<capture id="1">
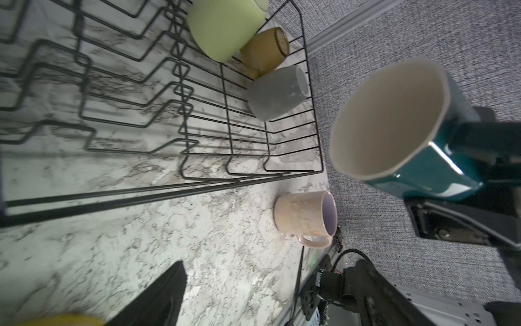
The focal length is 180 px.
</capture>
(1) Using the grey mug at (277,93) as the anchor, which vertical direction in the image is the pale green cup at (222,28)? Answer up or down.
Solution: Up.
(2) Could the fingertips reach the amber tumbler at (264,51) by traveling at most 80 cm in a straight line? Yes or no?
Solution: Yes.
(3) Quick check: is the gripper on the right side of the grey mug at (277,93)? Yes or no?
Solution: No.
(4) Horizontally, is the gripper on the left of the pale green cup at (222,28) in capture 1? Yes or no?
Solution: No.
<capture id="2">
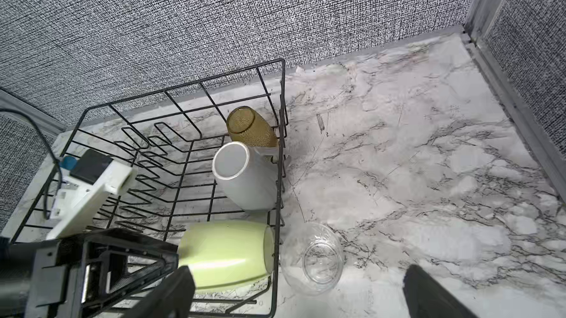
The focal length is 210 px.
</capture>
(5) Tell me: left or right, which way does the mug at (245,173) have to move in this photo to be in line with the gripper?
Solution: Right.
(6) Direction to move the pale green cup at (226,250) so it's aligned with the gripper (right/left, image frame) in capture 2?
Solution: Right.
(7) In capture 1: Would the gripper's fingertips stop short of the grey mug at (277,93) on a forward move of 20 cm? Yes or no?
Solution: Yes.
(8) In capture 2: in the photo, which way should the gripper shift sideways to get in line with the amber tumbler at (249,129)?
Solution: Left.
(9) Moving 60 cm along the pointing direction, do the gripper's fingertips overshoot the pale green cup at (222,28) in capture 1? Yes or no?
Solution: Yes.
